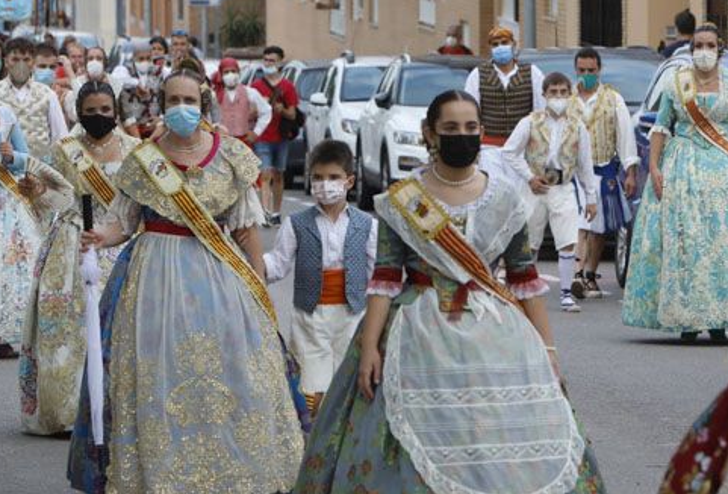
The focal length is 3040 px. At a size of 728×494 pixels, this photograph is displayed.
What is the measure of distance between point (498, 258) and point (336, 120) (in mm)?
24731

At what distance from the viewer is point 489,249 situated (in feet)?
31.7

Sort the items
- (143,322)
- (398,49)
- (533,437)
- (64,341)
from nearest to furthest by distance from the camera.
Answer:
1. (533,437)
2. (143,322)
3. (64,341)
4. (398,49)

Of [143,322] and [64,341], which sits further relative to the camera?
[64,341]

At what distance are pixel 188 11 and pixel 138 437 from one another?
61623 millimetres

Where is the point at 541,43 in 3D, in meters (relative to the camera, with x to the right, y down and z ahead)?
(2.58, -2.96, 44.32)

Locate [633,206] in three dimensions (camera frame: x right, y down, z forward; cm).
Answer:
(197, -29, 2223)

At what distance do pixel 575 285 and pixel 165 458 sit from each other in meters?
10.4

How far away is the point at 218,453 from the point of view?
1159 centimetres

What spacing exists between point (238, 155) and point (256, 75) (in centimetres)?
2634

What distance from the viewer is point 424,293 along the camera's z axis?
9.69 meters

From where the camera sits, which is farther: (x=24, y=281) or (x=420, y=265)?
(x=24, y=281)

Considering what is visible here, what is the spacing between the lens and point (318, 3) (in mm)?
59612

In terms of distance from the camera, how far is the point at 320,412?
32.3 ft

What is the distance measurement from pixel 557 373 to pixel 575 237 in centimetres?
1146

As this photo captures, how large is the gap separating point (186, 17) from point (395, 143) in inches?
1755

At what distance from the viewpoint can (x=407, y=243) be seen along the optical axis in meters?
9.68

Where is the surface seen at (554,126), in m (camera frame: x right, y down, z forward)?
(1.33, -0.84, 21.17)

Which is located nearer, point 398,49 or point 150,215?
point 150,215

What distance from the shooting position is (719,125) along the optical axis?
17627 mm

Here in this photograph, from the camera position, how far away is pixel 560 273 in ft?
68.9

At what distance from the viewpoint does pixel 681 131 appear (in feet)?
58.4

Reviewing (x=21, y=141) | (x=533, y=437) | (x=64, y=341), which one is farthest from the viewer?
(x=21, y=141)
